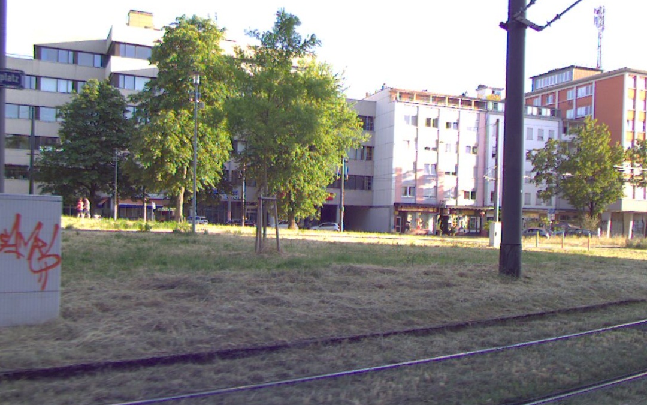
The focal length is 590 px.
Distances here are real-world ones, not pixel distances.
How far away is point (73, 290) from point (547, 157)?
75.1m

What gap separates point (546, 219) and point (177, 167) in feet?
161

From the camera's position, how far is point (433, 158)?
79733 mm

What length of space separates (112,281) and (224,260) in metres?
3.18

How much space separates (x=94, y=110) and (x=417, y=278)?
49.8 m

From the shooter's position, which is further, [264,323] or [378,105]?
[378,105]

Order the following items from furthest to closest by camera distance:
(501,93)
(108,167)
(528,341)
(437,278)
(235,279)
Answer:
(108,167), (501,93), (437,278), (235,279), (528,341)

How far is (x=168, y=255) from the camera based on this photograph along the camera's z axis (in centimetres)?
1170

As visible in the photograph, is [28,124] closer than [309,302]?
No

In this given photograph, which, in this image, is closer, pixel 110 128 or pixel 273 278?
pixel 273 278

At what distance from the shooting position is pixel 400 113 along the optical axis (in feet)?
254

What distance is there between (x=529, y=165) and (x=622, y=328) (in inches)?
2961

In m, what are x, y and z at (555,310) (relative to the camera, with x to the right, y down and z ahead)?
(3.64, 1.64, 9.54)

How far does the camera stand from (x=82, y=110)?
187ft

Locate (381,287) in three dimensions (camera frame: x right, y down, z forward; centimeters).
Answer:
(88, 126, 919)

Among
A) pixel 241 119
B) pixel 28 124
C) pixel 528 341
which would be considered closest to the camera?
pixel 528 341

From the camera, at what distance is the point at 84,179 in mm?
52948

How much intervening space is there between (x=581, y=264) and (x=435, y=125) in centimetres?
6641

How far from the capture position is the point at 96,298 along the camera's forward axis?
6788mm

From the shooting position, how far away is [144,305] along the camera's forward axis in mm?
6587

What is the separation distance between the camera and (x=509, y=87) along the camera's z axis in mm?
12054

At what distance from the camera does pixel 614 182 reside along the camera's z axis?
2888 inches

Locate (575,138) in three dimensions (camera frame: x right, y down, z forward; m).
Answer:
(32.42, -7.89, 79.19)
